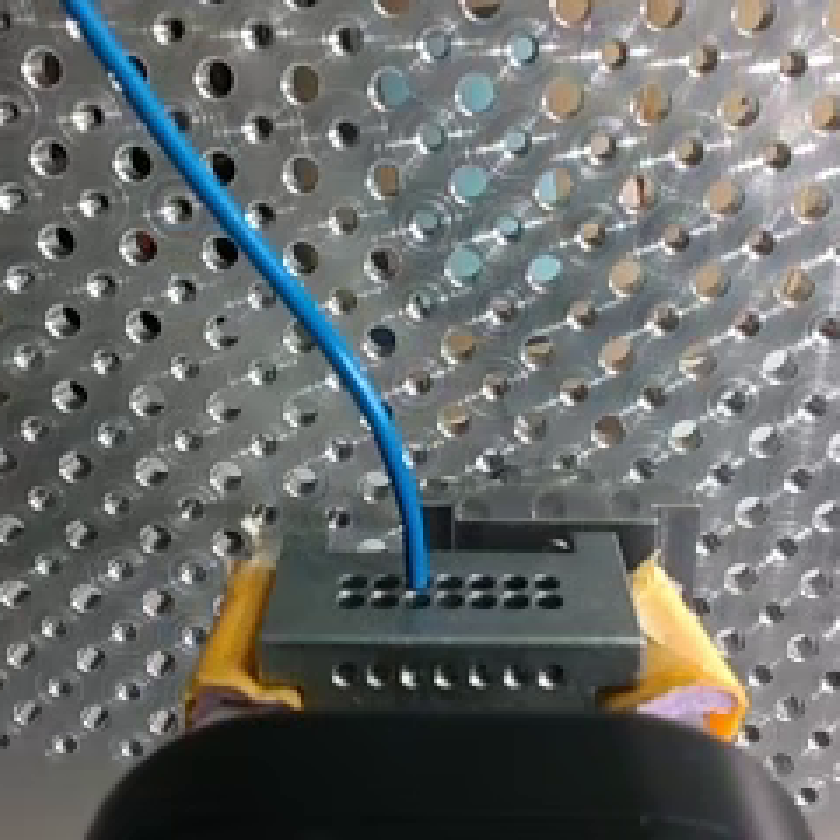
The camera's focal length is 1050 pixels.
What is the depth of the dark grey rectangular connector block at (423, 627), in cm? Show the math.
Actual size ~ 4.3 cm
Edge pixels: (259, 636), (636, 617)
Size in pixels = sqrt((636 - 259)**2 + (636 - 617)**2) = 377 px
Distance from the camera = focal length * actual size / size in pixels = 1050 * 4.3 / 377 = 12.0 cm
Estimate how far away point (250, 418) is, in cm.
31.3
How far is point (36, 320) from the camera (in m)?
0.304
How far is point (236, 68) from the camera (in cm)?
27.7
